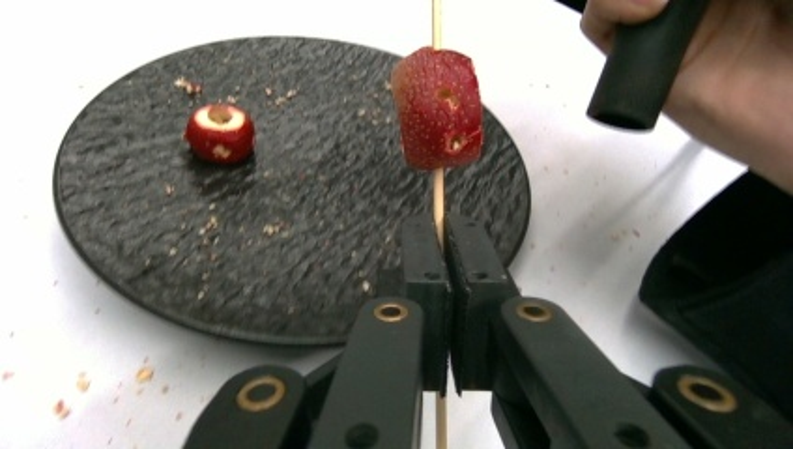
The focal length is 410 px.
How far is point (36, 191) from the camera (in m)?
0.174
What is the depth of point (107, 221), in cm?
14.7
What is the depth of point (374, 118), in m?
0.236
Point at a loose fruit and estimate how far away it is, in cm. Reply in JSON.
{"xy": [219, 133], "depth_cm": 18.0}
